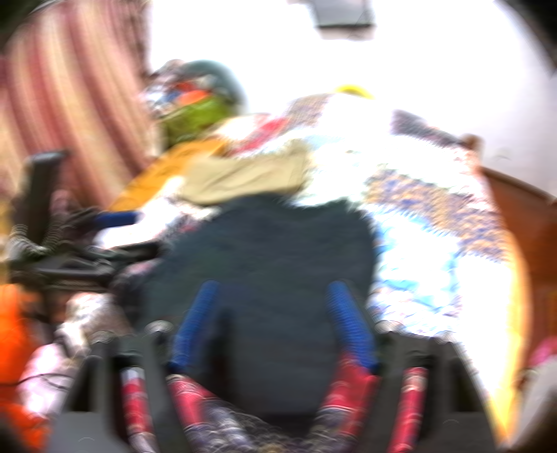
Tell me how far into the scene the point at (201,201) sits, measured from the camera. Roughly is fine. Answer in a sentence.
In this image, the depth of the point at (201,201) is roughly 44 cm.
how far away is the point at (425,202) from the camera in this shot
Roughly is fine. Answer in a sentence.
Along the camera's viewing axis, the point at (425,202) is 30 cm out.
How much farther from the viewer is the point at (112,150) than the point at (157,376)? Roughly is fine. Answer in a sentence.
With the point at (157,376) set to zero depth, the point at (112,150) sits at 120 cm.
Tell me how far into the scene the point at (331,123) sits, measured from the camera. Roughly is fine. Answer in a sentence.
The point at (331,123) appears at a camera distance of 56 cm.
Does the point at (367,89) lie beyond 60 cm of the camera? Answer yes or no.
Yes.
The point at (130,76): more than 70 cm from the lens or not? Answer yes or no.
Yes.
